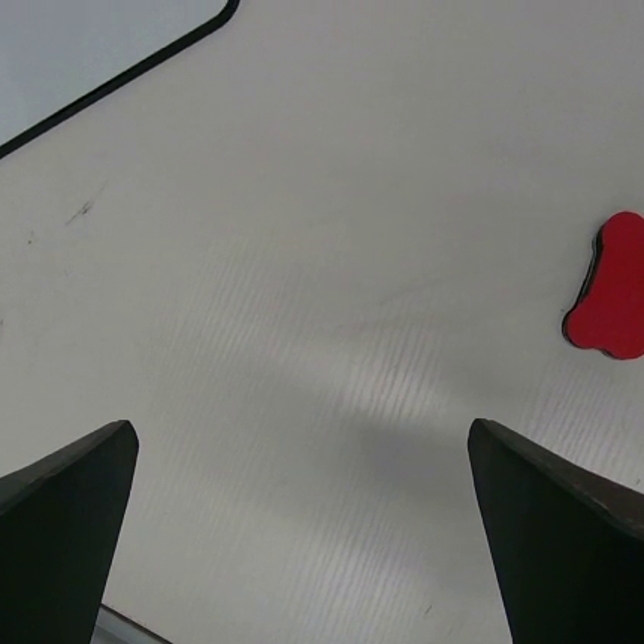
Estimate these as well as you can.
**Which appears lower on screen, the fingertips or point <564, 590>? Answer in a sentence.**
Point <564, 590> is lower in the photo.

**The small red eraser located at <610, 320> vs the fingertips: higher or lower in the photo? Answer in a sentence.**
The small red eraser located at <610, 320> is higher in the photo.

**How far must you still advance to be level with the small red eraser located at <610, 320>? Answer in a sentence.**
Along the gripper's pointing direction, the small red eraser located at <610, 320> lies ahead of the fingertips by 4.7 in.

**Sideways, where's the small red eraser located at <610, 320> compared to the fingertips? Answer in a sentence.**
The lateral move that lines the hand up with the small red eraser located at <610, 320> is 6.0 in to the right.

